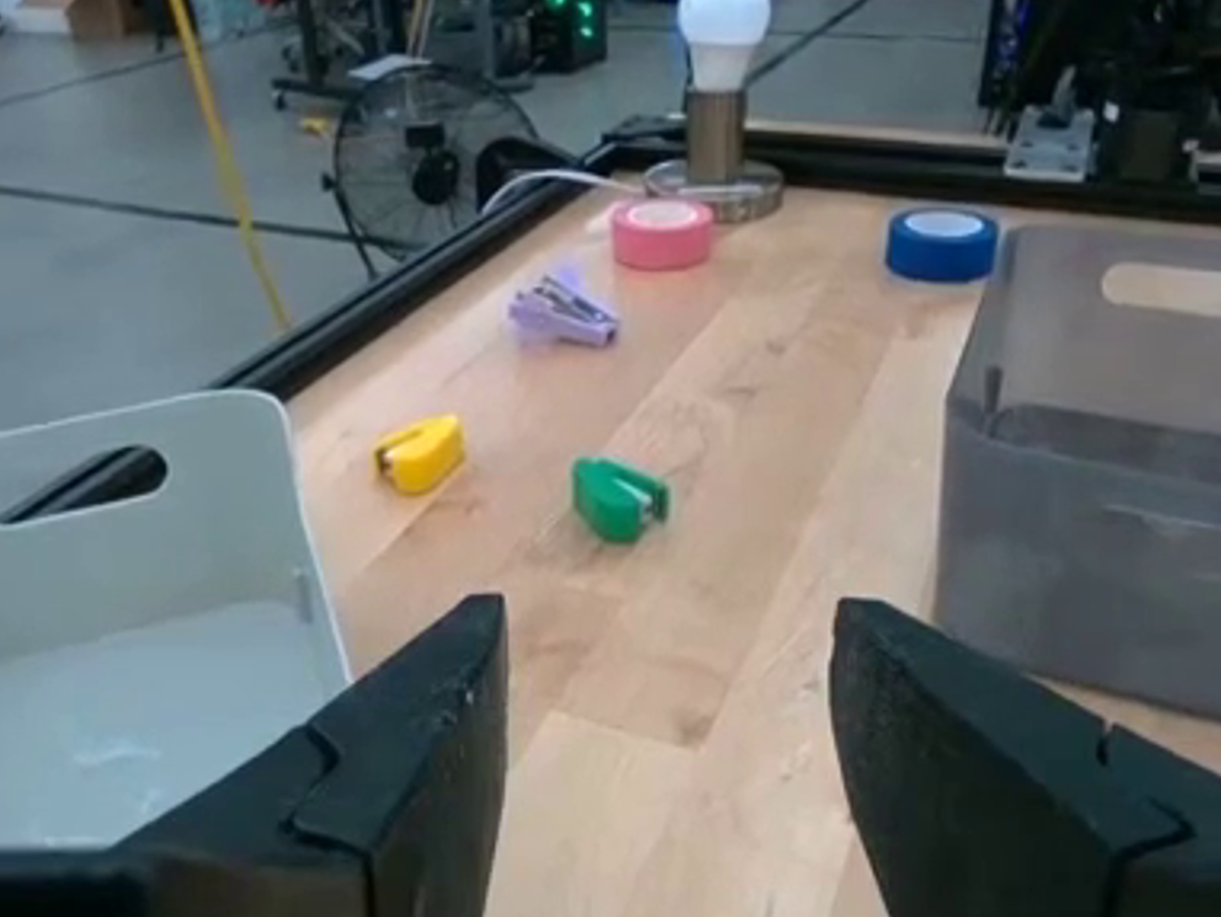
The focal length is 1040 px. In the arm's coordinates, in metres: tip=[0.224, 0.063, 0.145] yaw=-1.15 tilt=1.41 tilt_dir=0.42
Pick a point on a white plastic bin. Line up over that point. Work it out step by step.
White plastic bin: at (17, 659)
Where the gripper would land: below the picture
Error right in the picture ≈ -0.197 m
Error up in the picture ≈ 0.175 m
Picture right, in the arm's axes = (cos(yaw), sin(yaw)) = (cos(-1.15), sin(-1.15)) = (0.408, -0.913)
Picture up, in the arm's axes = (-sin(yaw), cos(yaw)) = (0.913, 0.408)
Move = error right × picture right + error up × picture up = -0.197 × (0.408, -0.913) + 0.175 × (0.913, 0.408) = (0.079, 0.251) m
Goal = tip + move = (0.224, 0.063) + (0.079, 0.251) = (0.303, 0.314) m
Length of the move = √(0.079² + 0.251²) = 0.263 m
Already lined up (within 0.02 m)? 0.263 ≥ 0.02, so no
